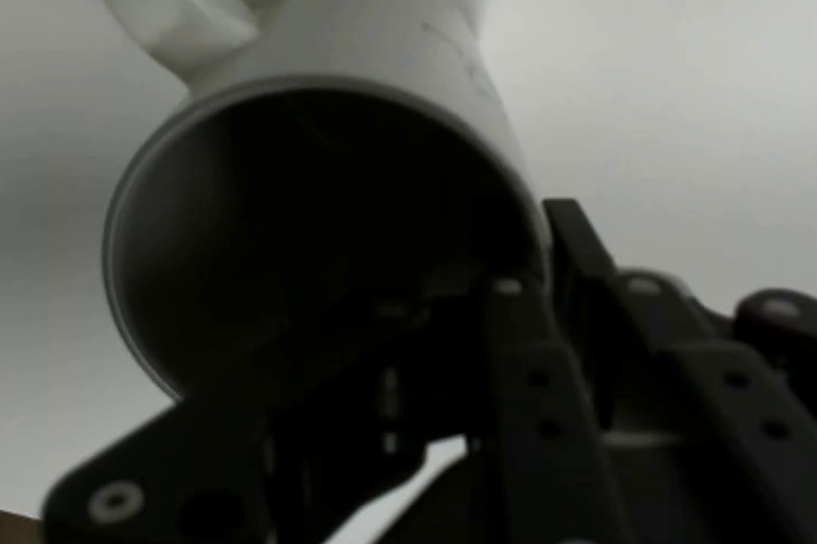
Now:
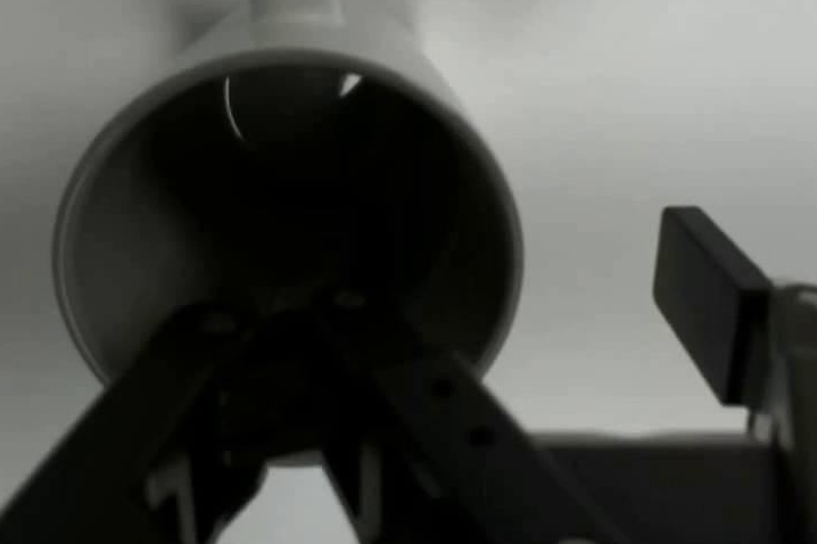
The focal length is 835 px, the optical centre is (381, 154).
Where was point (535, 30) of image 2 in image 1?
[548, 137]
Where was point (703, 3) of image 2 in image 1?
[705, 149]
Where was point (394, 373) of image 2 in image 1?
on the gripper
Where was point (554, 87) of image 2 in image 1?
[552, 185]
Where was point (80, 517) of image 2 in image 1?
on the gripper
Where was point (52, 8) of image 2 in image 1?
[111, 27]
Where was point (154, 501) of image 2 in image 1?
on the gripper
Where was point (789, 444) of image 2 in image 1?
on the gripper
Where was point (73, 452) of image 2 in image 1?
on the gripper
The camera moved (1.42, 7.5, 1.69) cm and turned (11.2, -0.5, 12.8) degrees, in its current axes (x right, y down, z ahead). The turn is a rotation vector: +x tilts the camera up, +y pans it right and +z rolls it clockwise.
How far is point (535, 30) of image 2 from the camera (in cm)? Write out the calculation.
Same point in image 1: (548, 137)
Lens distortion: small
Corrected for the turn = (548, 137) rotated by (-11.2, 0.5, -12.8) degrees = (568, 262)
Disparity in y = 262 − 30 = 232 px
Pixels from centre = 262 − 154 = 108 px
Depth = (focal length × move down − pixels from centre × move ahead) ÷ disparity = (835 × 7.5 − 108 × 1.69) ÷ 232 = (6262.5 − 182.52) ÷ 232 = 6079.98 ÷ 232 = 26.2 cm
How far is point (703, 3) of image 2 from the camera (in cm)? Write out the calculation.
Same point in image 1: (705, 149)
Lens distortion: small
Corrected for the turn = (705, 149) rotated by (-11.2, 0.5, -12.8) degrees = (726, 239)
Disparity in y = 239 − 3 = 236 px
Pixels from centre = 239 − 154 = 85 px
Depth = (focal length × move down − pixels from centre × move ahead) ÷ disparity = (835 × 7.5 − 85 × 1.69) ÷ 236 = (6262.5 − 143.65) ÷ 236 = 6118.85 ÷ 236 = 25.9 cm
